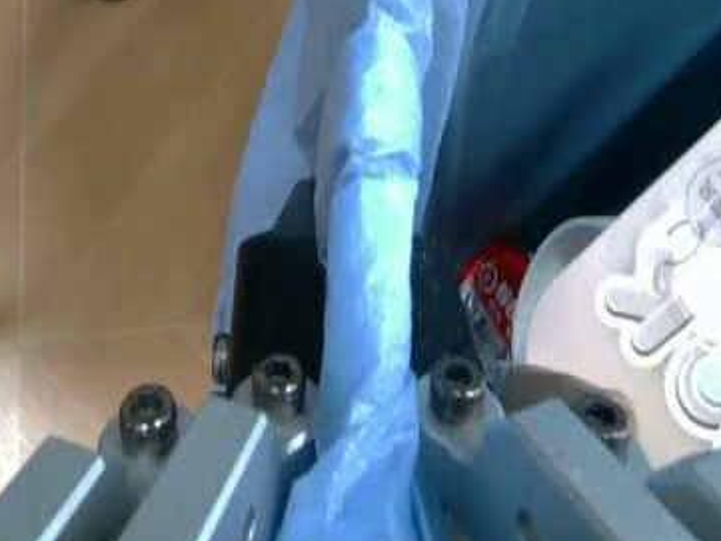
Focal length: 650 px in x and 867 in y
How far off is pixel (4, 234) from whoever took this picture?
~73.2 centimeters.
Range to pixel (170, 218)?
~80.4 centimeters.
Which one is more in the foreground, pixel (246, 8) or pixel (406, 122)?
Pixel (406, 122).
